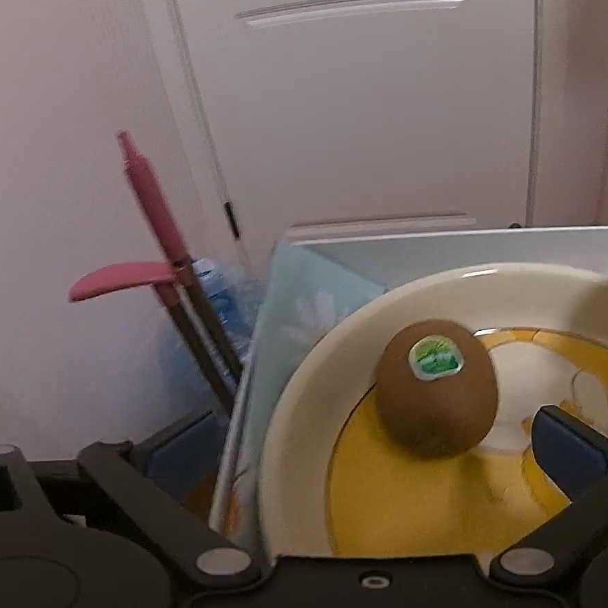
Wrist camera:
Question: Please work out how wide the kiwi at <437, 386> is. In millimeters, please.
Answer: Maybe 48 millimeters.

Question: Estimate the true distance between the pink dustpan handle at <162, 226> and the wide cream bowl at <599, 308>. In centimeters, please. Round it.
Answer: They're about 31 centimeters apart.

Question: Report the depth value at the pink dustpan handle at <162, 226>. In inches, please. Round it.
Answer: 15 inches.

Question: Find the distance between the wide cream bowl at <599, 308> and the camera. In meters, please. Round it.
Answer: It's about 0.23 meters away.

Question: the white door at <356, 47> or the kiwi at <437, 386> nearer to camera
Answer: The kiwi, it seems.

